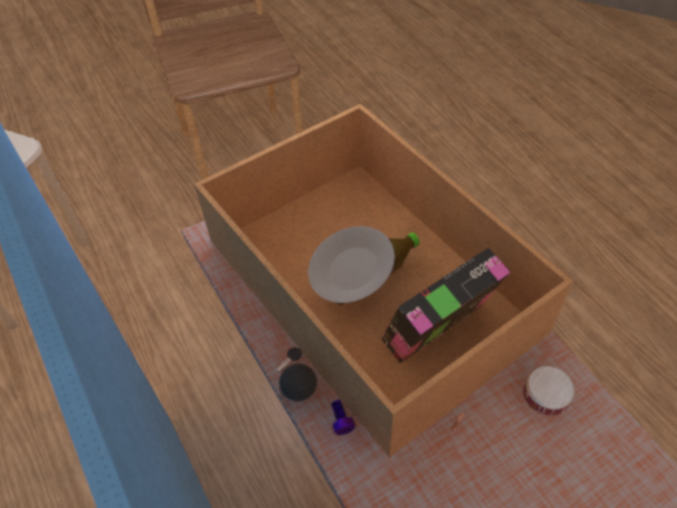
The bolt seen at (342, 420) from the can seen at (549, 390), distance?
~365 millimetres
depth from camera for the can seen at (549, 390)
~1083 millimetres
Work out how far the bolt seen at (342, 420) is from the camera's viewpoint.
~1061 millimetres
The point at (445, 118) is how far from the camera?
~2747 millimetres
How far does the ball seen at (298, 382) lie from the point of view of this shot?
~1081 millimetres
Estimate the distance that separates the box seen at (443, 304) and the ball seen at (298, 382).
~281 millimetres
